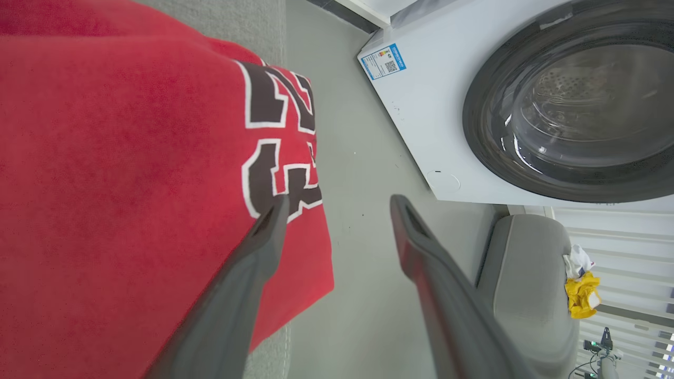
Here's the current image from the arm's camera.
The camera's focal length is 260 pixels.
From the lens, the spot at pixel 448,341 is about 0.06 m away.
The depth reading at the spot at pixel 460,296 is 0.06 m.
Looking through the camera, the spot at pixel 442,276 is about 0.07 m away.
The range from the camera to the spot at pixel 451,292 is 0.06 m.
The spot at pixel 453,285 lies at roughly 0.07 m from the camera.
